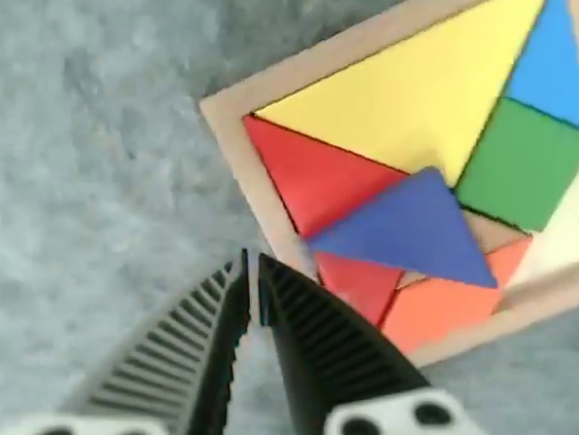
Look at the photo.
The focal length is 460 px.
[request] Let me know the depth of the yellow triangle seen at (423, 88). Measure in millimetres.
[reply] Its depth is about 146 mm.
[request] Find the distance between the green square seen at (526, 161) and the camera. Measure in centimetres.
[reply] The depth is 15.3 cm.
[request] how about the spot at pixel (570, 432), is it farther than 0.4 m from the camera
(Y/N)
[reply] N
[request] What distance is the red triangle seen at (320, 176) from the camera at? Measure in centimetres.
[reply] I'd say 15.4 cm.
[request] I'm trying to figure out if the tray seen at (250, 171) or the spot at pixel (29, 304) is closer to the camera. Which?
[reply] It looks like the tray seen at (250, 171) is nearer.
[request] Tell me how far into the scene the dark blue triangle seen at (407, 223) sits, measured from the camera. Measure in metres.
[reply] Approximately 0.155 m.
